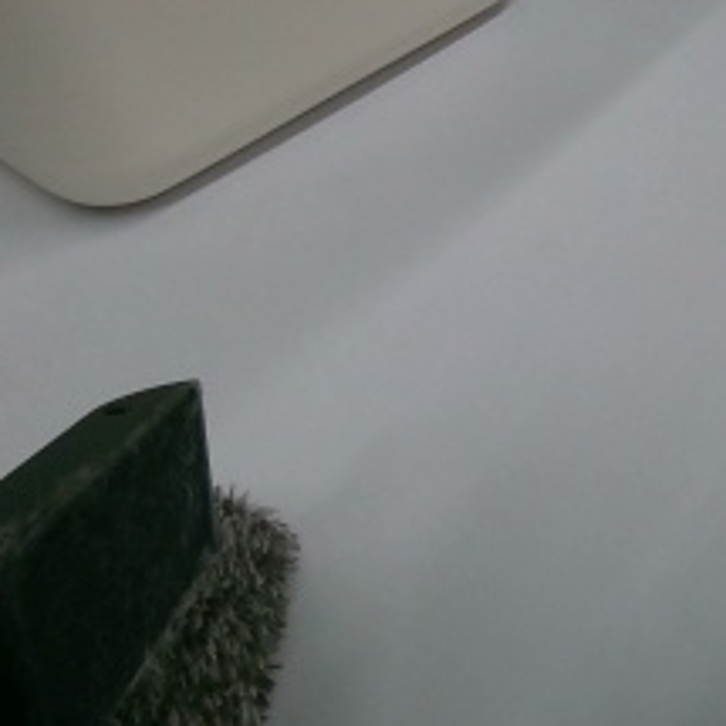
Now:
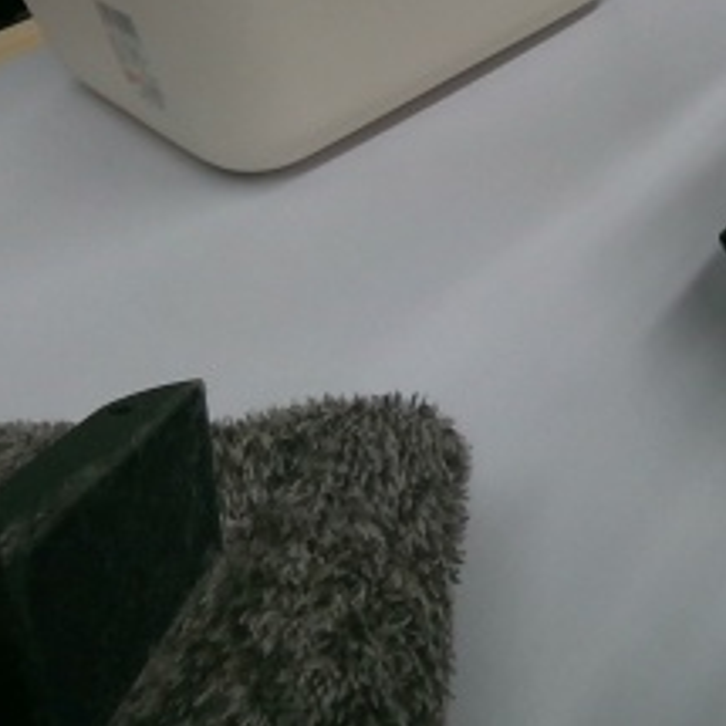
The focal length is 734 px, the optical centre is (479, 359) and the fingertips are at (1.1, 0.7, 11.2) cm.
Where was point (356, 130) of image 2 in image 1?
[231, 153]
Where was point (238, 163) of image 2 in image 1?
[93, 196]
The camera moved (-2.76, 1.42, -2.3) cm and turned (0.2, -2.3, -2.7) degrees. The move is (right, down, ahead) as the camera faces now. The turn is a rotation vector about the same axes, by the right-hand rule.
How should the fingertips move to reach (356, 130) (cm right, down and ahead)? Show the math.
In image 1: (231, 153)
Lens distortion: small
Without the rotation = (231, 153) rotated by (-0.2, 2.3, 2.7) degrees = (273, 148)
Shift in x = 273 - 356 = -83 px
Pixels from centre = 273 - 479 = -206 px
Depth = (focal length * move right - pixels from centre * move ahead) / shift = (734 * (-2.76) - (-206) * (-2.3)) / (-83) = (-2025.84 - 473.8) / (-83) = -2499.64 / (-83) = 30.1 cm
Right of the camera = (x - centre x) * depth / focal length = (356 - 479) * 30.1 / 734 = -5.0 cm
Down from the camera = (y - centre y) * depth / focal length = (130 - 359) * 30.1 / 734 = -9.4 cm
From the fingertips = (right, down, depth) - fingertips = (-5.0, -9.4, 30.1) - (1.1, 0.7, 11.2) = (-6.1, -10.1, 18.9) cm
Between the fingers? no
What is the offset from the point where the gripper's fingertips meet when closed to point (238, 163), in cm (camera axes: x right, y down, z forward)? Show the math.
In image 1: (93, 196)
Lens distortion: small
Without the rotation = (93, 196) rotated by (-0.2, 2.3, 2.7) degrees = (138, 185)
Shift in x = 138 - 238 = -100 px
Pixels from centre = 138 - 479 = -341 px
Depth = (focal length * move right - pixels from centre * move ahead) / shift = (734 * (-2.76) - (-341) * (-2.3)) / (-100) = (-2025.84 - 784.3) / (-100) = -2810.14 / (-100) = 28.1 cm
Right of the camera = (x - centre x) * depth / focal length = (238 - 479) * 28.1 / 734 = -9.2 cm
Down from the camera = (y - centre y) * depth / focal length = (163 - 359) * 28.1 / 734 = -7.5 cm
From the fingertips = (right, down, depth) - fingertips = (-9.2, -7.5, 28.1) - (1.1, 0.7, 11.2) = (-10.3, -8.2, 16.9) cm
Between the fingers? no
